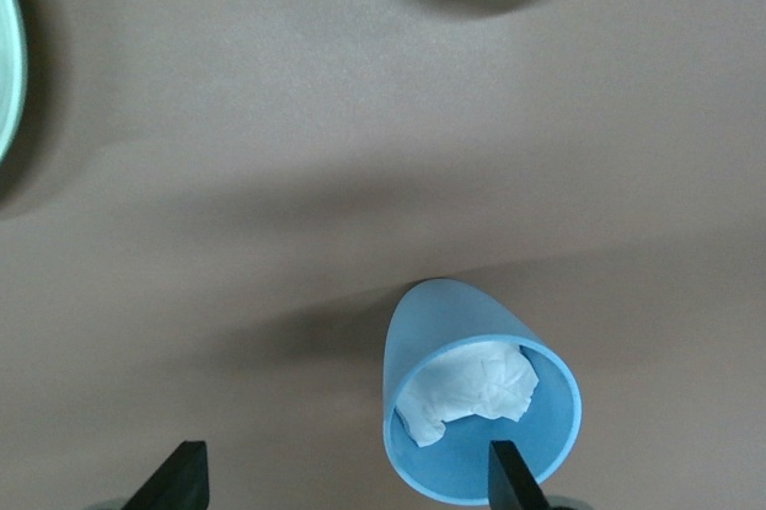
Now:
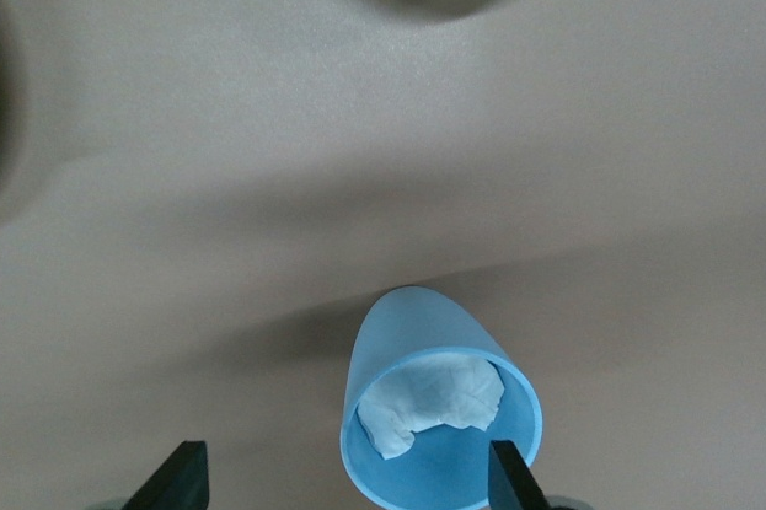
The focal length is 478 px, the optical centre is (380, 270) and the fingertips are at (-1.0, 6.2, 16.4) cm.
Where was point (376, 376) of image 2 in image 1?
[413, 367]
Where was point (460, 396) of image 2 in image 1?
[491, 387]
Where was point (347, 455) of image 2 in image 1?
[390, 442]
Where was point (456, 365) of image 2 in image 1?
[489, 356]
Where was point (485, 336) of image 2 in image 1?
[520, 325]
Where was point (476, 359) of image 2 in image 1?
[508, 351]
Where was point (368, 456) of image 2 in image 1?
[405, 444]
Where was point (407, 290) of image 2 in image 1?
[437, 282]
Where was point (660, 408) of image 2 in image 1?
[678, 405]
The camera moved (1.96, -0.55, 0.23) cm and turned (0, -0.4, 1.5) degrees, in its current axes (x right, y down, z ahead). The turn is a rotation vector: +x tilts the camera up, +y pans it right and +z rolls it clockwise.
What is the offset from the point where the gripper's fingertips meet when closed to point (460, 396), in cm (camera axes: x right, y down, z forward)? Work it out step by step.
Same point in image 1: (491, 387)
Lens distortion: small
Without the rotation = (491, 387) rotated by (0, 0.4, -1.5) degrees = (498, 384)
Parallax in x = 498 - 460 = 38 px
Pixels from centre = 498 - 380 = 118 px
Depth = (focal length · move right - pixels from centre · move ahead) / parallax = (478 · 1.96 - 118 · 0.23) / 38 = (936.88 - 27.14) / 38 = 909.74 / 38 = 23.9 cm
Right of the camera = (x - centre x) · depth / focal length = (460 - 380) · 23.9 / 478 = 4.0 cm
Down from the camera = (y - centre y) · depth / focal length = (396 - 270) · 23.9 / 478 = 6.3 cm
Offset = (right, down, depth) - fingertips = (4.0, 6.3, 23.9) - (-1.0, 6.2, 16.4) = (5.0, 0.1, 7.5) cm
If I closed now, would that point be between the fingertips? no
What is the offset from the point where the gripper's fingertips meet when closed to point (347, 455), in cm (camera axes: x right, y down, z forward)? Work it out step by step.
Same point in image 1: (390, 442)
Lens distortion: small
Without the rotation = (390, 442) rotated by (0, 0.4, -1.5) degrees = (398, 442)
Parallax in x = 398 - 347 = 51 px
Pixels from centre = 398 - 380 = 18 px
Depth = (focal length · move right - pixels from centre · move ahead) / parallax = (478 · 1.96 - 18 · 0.23) / 51 = (936.88 - 4.14) / 51 = 932.74 / 51 = 18.3 cm
Right of the camera = (x - centre x) · depth / focal length = (347 - 380) · 18.3 / 478 = -1.3 cm
Down from the camera = (y - centre y) · depth / focal length = (455 - 270) · 18.3 / 478 = 7.1 cm
Offset = (right, down, depth) - fingertips = (-1.3, 7.1, 18.3) - (-1.0, 6.2, 16.4) = (-0.3, 0.9, 1.9) cm
If I closed now, would that point be between the fingertips? no
